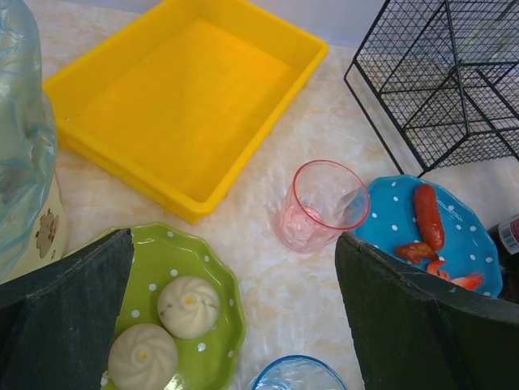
How far is the blue plate @ (388, 229) from where the fingertips are, in centimetres? Answer in JSON.
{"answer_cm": 36.1}
The gripper tips — how far from the green plate @ (173, 255), in centimetres? Answer in JSON.
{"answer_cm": 23.9}
